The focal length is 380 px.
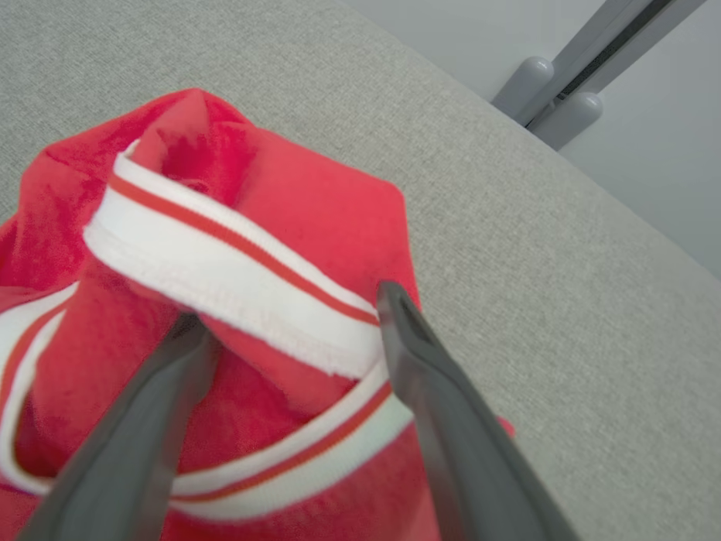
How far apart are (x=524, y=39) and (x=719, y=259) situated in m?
0.373

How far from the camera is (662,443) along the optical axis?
8.16 inches

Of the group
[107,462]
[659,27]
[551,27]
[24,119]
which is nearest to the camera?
[107,462]

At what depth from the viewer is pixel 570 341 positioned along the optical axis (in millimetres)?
211

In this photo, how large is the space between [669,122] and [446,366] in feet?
1.726

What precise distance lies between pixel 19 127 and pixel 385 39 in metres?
0.231

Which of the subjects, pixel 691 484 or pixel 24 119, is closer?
pixel 24 119

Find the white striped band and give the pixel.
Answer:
(230, 264)

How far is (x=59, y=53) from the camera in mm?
186

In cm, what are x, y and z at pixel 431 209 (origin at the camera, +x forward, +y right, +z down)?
(21.6, 3.8, -3.4)

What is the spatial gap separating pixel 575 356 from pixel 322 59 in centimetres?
22.6

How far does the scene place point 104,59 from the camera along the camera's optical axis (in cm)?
19.2

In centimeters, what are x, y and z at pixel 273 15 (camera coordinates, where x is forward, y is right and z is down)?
(24.4, -5.7, -17.0)

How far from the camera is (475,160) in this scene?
0.242 metres

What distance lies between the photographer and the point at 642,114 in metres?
0.463

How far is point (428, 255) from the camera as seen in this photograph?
204 millimetres

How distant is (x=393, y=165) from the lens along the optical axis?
22.0 cm

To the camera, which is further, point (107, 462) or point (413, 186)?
point (413, 186)
